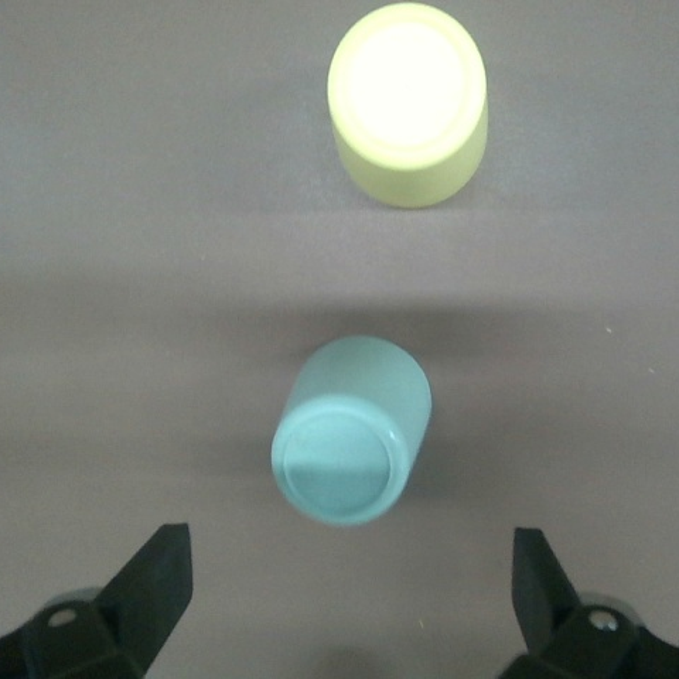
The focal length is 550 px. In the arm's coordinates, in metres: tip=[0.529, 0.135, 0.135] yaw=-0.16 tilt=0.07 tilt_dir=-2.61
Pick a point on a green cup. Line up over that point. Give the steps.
Green cup: pixel (351, 449)
Where the gripper would land: (373, 468)
Gap right in the image ≈ -0.008 m
Gap up in the image ≈ 0.008 m
Image right, in the arm's axes = (cos(yaw), sin(yaw)) = (cos(-0.16), sin(-0.16)) = (0.987, -0.159)
Image up, in the arm's axes = (-sin(yaw), cos(yaw)) = (0.159, 0.987)
Move = gap right * image right + gap up * image up = -0.008 * (0.987, -0.159) + 0.008 * (0.159, 0.987) = (-0.007, 0.009) m
Target = tip + move = (0.529, 0.135) + (-0.007, 0.009) = (0.522, 0.144) m
Distance to move = sqrt((-0.007)^2 + 0.009^2) = 0.011 m
Lined up before the move (within 0.02 m)? 0.011 < 0.02, so yes
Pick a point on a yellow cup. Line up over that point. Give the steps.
Yellow cup: pixel (409, 101)
Where the gripper would land: (373, 468)
Gap right in the image ≈ 0.015 m
Gap up in the image ≈ 0.138 m
Image right, in the arm's axes = (cos(yaw), sin(yaw)) = (cos(-0.16), sin(-0.16)) = (0.987, -0.159)
Image up, in the arm's axes = (-sin(yaw), cos(yaw)) = (0.159, 0.987)
Move = gap right * image right + gap up * image up = 0.015 * (0.987, -0.159) + 0.138 * (0.159, 0.987) = (0.037, 0.134) m
Target = tip + move = (0.529, 0.135) + (0.037, 0.134) = (0.566, 0.269) m
Distance to move = sqrt(0.037^2 + 0.134^2) = 0.139 m
Lined up before the move (within 0.02 m)? 0.139 >= 0.02, so no
